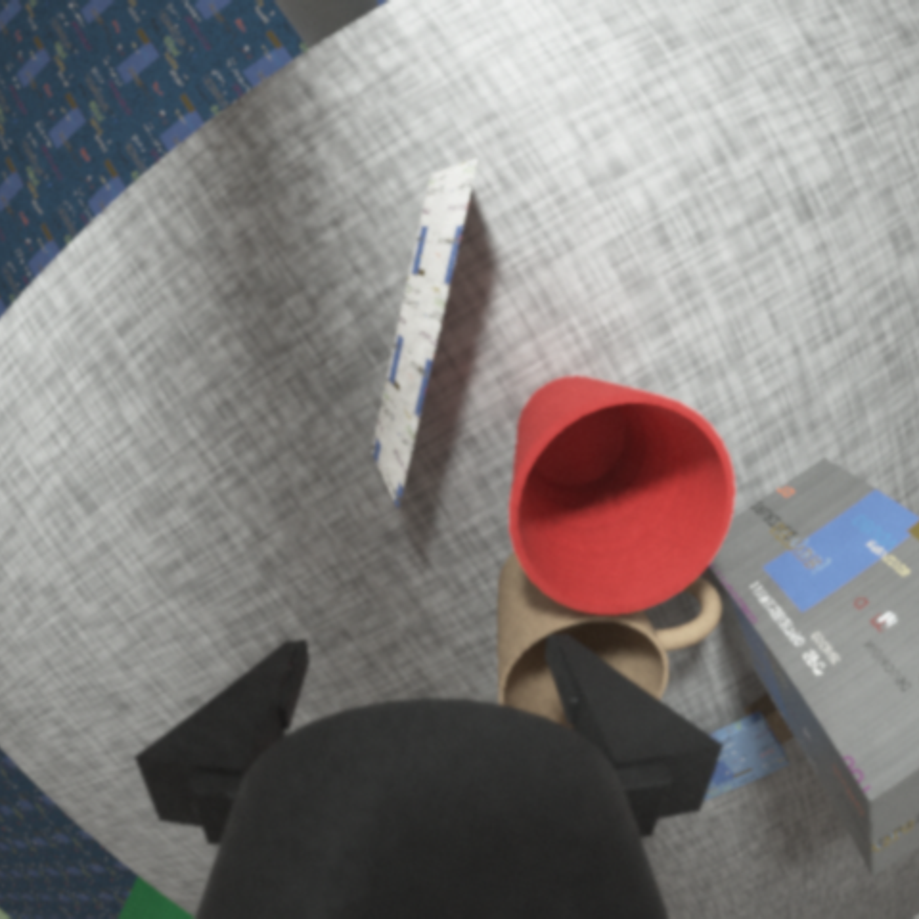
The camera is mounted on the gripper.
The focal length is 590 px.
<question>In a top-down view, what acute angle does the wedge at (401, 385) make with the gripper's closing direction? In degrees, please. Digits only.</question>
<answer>76</answer>
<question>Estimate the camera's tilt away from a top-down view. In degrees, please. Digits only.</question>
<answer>18</answer>
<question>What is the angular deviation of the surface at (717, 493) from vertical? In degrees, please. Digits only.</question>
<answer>8</answer>
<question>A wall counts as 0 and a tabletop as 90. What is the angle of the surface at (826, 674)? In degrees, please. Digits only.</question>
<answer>0</answer>
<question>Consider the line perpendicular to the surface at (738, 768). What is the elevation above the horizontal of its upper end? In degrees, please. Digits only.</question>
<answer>79</answer>
